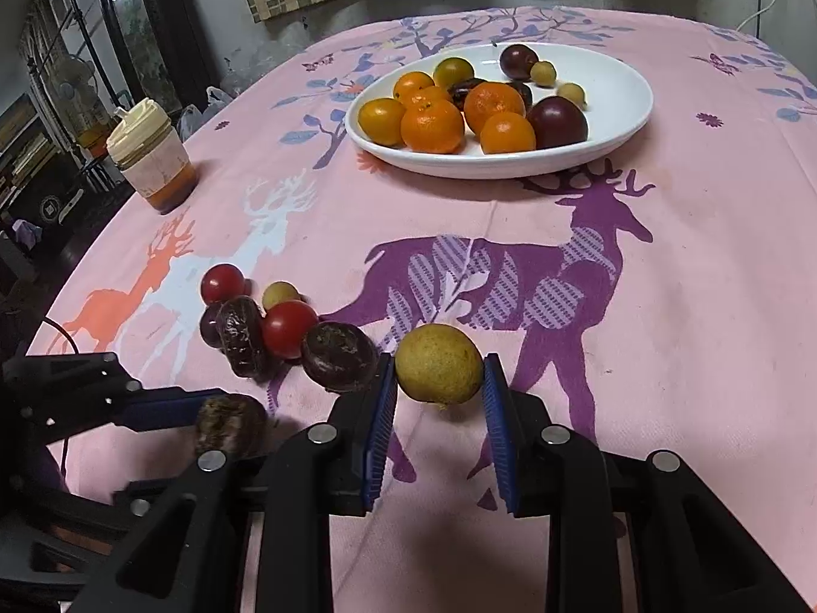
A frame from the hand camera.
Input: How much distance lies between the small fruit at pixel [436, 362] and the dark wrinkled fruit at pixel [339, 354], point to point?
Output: About 60 millimetres apart.
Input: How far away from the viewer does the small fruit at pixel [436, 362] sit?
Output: I'd estimate 109 millimetres.
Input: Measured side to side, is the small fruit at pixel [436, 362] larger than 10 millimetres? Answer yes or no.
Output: yes
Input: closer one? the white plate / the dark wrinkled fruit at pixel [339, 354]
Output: The dark wrinkled fruit is the nearer one.
